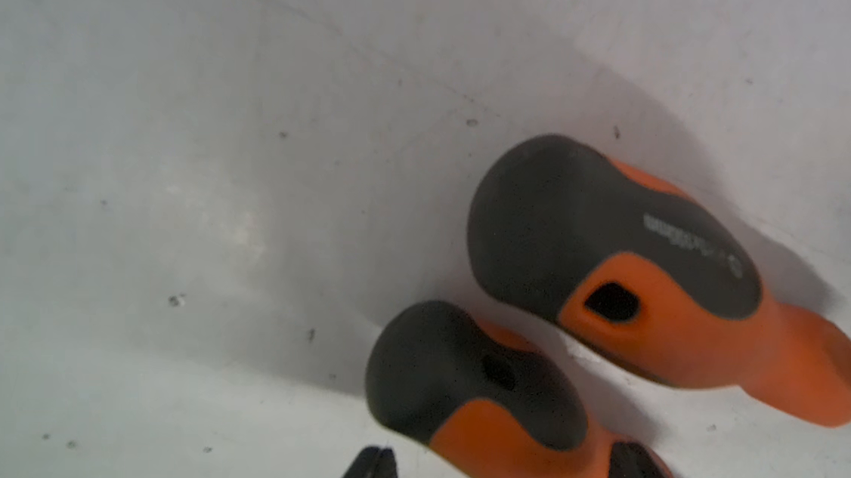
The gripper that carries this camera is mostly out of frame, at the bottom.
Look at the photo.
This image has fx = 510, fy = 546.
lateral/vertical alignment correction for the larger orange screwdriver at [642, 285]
right: 2.2 cm and up: 4.1 cm
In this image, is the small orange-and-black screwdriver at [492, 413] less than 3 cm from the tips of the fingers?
yep
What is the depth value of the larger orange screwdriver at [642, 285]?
around 7.4 cm
